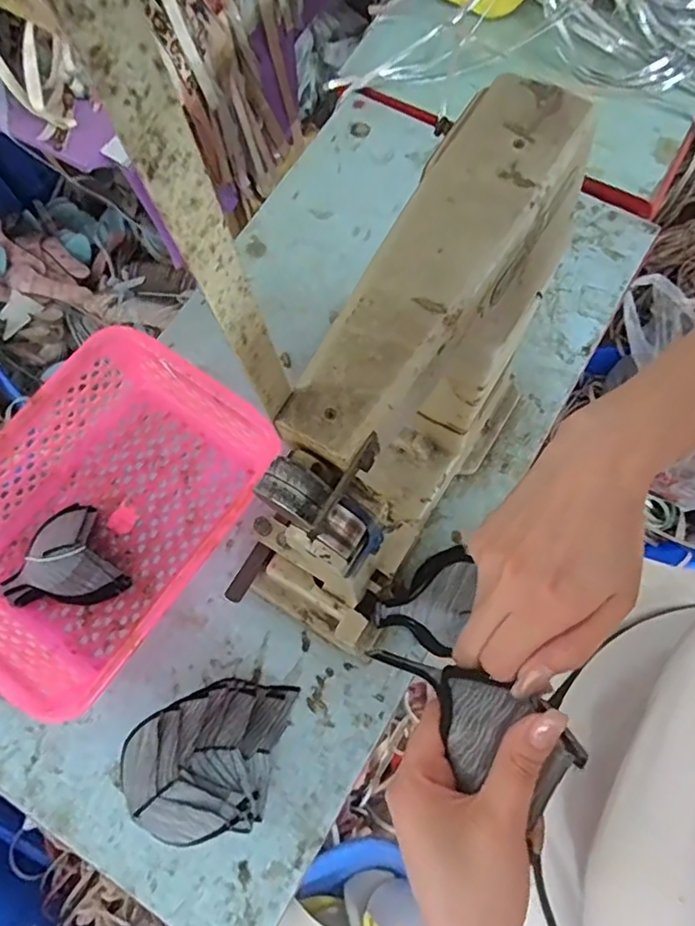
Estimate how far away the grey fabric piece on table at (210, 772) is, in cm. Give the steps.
Endpoints: (131, 818), (299, 689)
True size ≈ 20.5 cm
Apparent size = sqrt((299 - 131)^2 + (818 - 689)^2) = 212 px
Focal length ≈ 580 px
Distance from the camera = focal length * true size / apparent size = 580 * 20.5 / 212 = 56.1 cm
